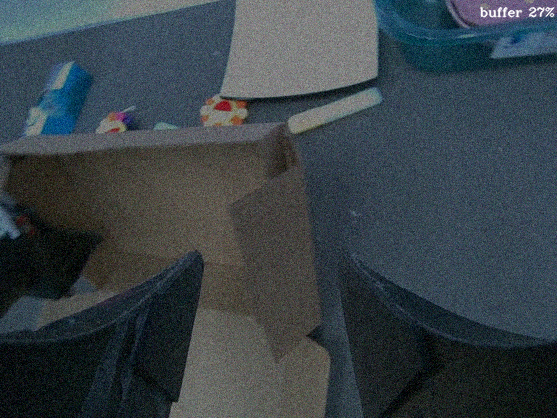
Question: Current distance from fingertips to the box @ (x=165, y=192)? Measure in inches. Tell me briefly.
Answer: My estimate: 9.3 in.

